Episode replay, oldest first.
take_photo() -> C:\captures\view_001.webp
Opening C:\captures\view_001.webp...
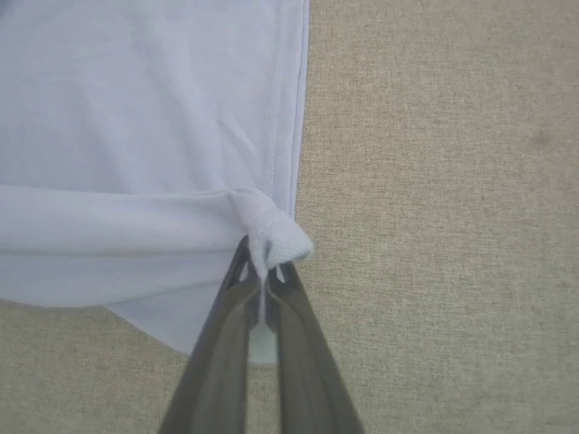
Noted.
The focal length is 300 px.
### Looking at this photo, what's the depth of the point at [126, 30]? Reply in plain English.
It's roughly 21.3 centimetres from the lens.

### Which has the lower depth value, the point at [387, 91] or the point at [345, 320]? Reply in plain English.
The point at [345, 320] is closer to the camera.

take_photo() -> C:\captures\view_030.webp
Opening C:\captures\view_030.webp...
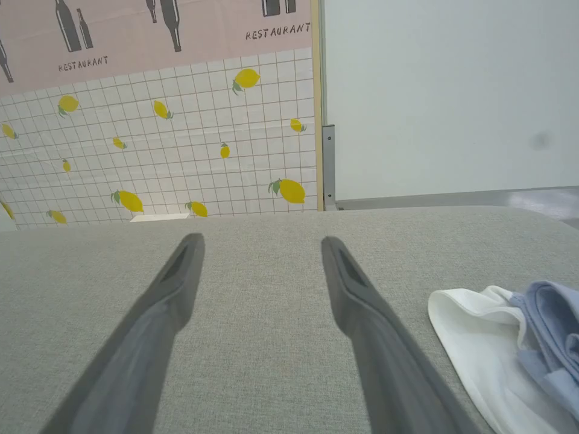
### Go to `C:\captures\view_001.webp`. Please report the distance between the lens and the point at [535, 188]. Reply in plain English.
The depth is 17.9 centimetres.

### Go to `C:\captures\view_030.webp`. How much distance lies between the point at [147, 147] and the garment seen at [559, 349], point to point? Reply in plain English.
It comes to 103.2 centimetres.

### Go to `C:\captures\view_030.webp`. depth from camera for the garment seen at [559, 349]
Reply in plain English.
20.3 centimetres or so.

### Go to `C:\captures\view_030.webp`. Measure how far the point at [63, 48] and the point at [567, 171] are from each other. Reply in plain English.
Estimated: 169.1 centimetres.

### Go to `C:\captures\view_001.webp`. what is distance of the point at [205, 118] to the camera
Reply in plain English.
Approximately 18.7 centimetres.

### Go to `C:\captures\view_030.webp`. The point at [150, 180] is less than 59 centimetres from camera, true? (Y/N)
N.

